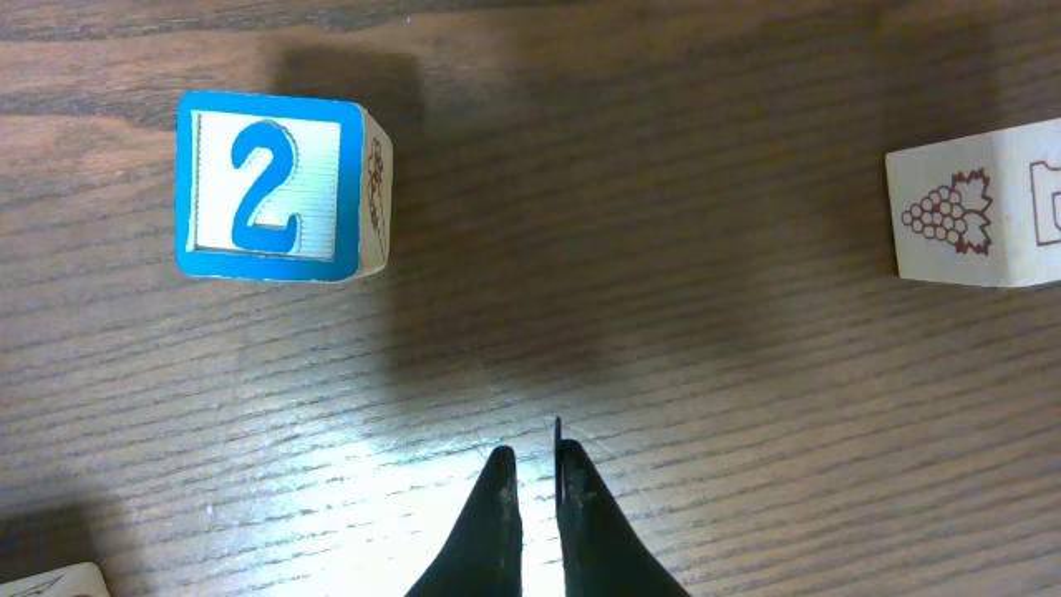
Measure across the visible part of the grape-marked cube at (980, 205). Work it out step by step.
Physical span ≈ 2.9 cm
Edges: (972, 136), (990, 286)
Span in the image = √((990 - 972)² + (286 - 136)²) = 151 px
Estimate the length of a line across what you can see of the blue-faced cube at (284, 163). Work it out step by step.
Physical span ≈ 2.9 cm
Edges: (279, 279), (287, 98)
Span in the image = √((287 - 279)² + (279 - 98)²) = 181 px
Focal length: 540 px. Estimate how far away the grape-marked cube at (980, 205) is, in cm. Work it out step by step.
Depth = focal length × physical span / span in the image = 540 × 2.9 / 151 = 10.4 cm
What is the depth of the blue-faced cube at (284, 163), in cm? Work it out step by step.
Depth = focal length × physical span / span in the image = 540 × 2.9 / 181 = 8.7 cm
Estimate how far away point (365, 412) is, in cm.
12.1
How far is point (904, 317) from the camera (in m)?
0.131
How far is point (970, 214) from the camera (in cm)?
10.6
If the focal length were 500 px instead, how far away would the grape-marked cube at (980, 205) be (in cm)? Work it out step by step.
Depth = focal length × physical span / span in the image = 500 × 2.9 / 151 = 9.6 cm
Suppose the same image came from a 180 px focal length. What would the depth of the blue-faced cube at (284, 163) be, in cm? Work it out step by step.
Depth = focal length × physical span / span in the image = 180 × 2.9 / 181 = 2.9 cm
